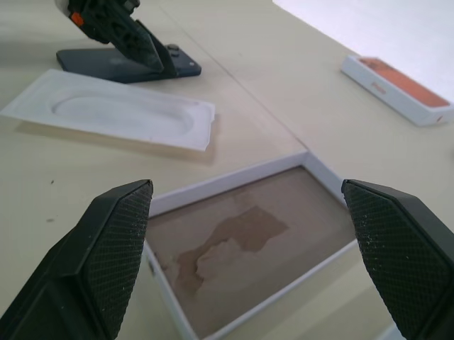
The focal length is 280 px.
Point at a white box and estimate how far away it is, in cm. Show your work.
Pixel: (413, 100)
Opposite edges: (345, 60), (446, 121)
Size in pixels = √((446 − 345)² + (121 − 60)²) = 118 px
Actual size ≈ 19.5 cm
Distance = focal length × actual size / size in pixels = 280 × 19.5 / 118 = 46.3 cm
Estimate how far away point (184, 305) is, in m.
0.166
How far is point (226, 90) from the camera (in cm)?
37.0
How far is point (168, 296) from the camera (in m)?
0.159
